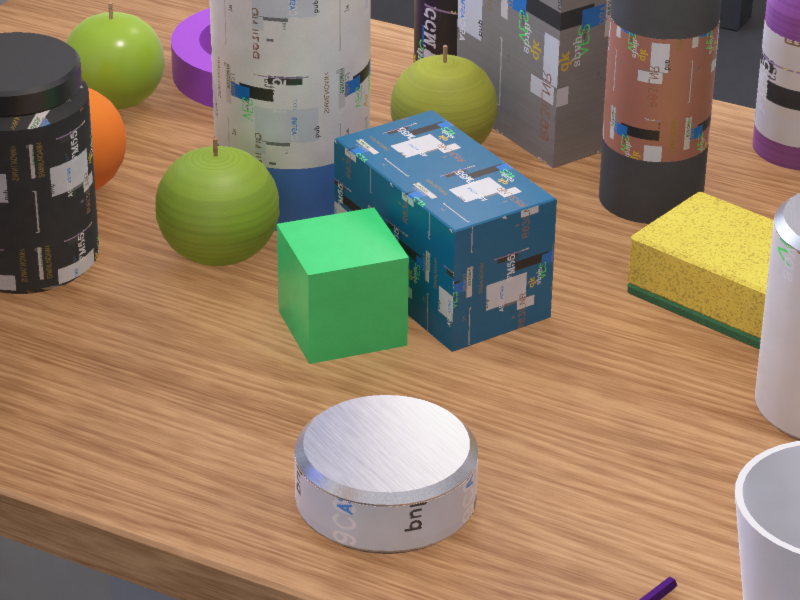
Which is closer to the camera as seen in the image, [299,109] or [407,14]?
[299,109]

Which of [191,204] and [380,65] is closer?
[191,204]

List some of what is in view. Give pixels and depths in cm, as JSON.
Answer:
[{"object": "sponge", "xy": [706, 265], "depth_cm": 122.1}, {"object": "can", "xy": [386, 474], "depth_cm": 106.6}]

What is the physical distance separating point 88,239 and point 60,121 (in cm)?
7.9

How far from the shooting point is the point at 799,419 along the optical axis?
1.14 meters

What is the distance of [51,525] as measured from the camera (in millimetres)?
1106

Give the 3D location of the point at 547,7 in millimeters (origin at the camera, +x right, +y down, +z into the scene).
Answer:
(84, -166, 1337)

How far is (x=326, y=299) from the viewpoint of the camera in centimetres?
118.7

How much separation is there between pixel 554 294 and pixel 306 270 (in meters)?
0.15

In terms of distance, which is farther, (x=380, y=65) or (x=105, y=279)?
(x=380, y=65)

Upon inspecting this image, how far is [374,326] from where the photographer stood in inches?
47.49

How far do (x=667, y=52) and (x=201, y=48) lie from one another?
0.33 metres

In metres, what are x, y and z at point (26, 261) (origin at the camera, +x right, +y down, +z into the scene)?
(-0.197, -0.020, 1.241)

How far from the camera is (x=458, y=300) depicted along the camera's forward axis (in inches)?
47.22

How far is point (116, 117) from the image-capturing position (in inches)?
52.42

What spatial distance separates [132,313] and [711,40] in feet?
1.14

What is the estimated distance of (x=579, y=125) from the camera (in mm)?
1377

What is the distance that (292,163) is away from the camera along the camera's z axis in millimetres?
1294
